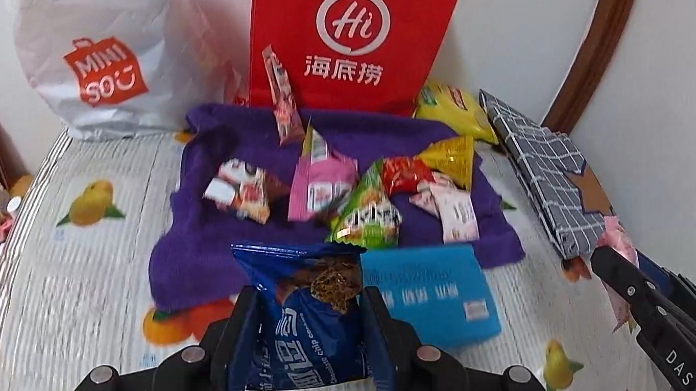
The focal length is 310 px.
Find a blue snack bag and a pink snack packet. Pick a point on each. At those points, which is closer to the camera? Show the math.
Blue snack bag: at (310, 338), depth: about 10.2 cm
Pink snack packet: at (324, 179), depth: about 26.5 cm
Compare the depths: 10.2 < 26.5
Closer: blue snack bag
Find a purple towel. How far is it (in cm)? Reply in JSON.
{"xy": [193, 269], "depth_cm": 22.3}
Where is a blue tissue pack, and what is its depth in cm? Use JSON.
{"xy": [437, 290], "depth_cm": 21.3}
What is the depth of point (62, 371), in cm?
17.4
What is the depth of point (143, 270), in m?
0.249
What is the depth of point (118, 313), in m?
0.220
